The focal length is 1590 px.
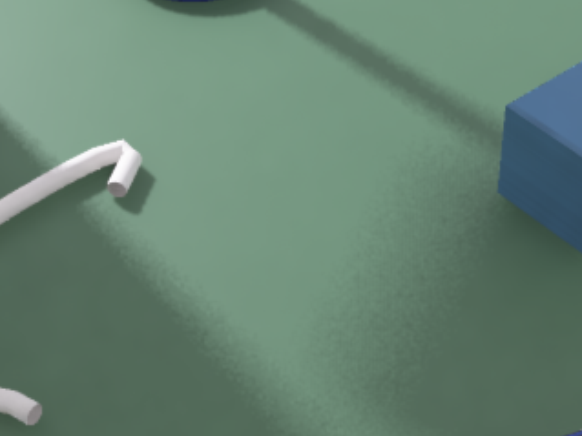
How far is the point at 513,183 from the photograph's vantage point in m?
0.462

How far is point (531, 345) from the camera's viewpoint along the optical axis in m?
0.428

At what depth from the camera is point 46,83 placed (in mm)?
517

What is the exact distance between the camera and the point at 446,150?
1.596ft

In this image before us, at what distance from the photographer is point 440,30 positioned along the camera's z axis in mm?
530

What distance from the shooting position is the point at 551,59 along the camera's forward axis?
20.37 inches
